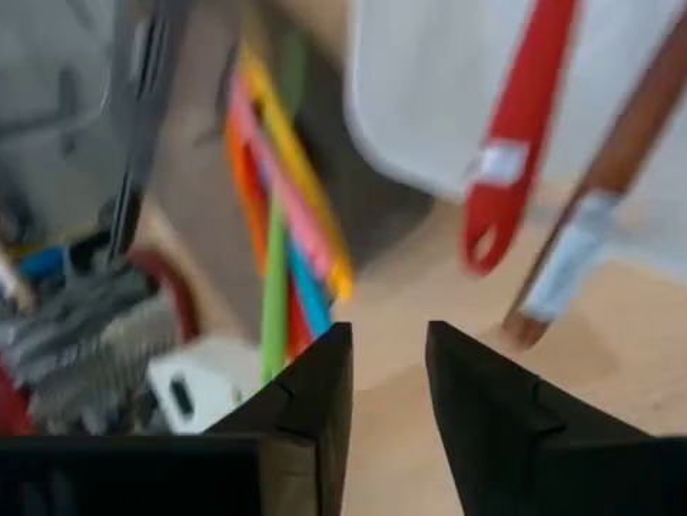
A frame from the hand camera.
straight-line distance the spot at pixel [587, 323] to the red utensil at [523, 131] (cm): 14.2
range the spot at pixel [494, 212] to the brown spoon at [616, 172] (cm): 3.2
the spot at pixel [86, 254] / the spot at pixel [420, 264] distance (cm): 56.7
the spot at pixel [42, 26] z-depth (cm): 262.3
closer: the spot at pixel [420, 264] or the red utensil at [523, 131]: red utensil at [523, 131]
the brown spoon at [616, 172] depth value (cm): 12.0
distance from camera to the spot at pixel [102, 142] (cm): 275.1
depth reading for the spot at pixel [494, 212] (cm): 13.4
